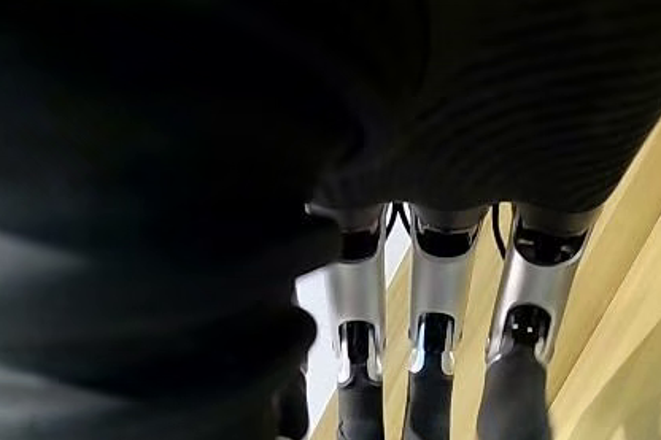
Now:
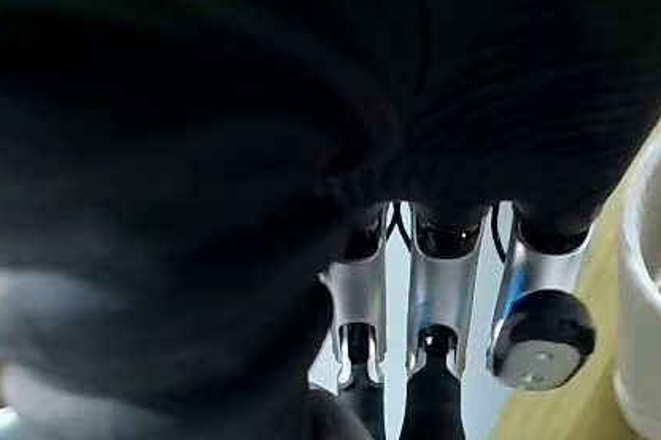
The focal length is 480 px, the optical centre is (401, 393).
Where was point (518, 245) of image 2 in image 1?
on the gripper
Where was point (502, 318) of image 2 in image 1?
moved
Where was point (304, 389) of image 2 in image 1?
on the gripper
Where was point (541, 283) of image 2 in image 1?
moved
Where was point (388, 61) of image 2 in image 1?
on the gripper
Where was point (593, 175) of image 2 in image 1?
on the gripper
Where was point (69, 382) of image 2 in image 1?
on the gripper
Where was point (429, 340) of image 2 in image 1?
moved
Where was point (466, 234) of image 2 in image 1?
on the gripper
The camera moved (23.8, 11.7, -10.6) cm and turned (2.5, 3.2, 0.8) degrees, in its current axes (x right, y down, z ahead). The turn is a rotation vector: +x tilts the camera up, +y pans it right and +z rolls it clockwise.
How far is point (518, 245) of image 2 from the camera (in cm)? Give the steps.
In image 1: it moves with the camera, so can't triangulate
Estimated depth ≈ 10.1 cm
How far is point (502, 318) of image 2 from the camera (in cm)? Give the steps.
In image 1: it moved, so can't triangulate
Estimated depth ≈ 11.4 cm
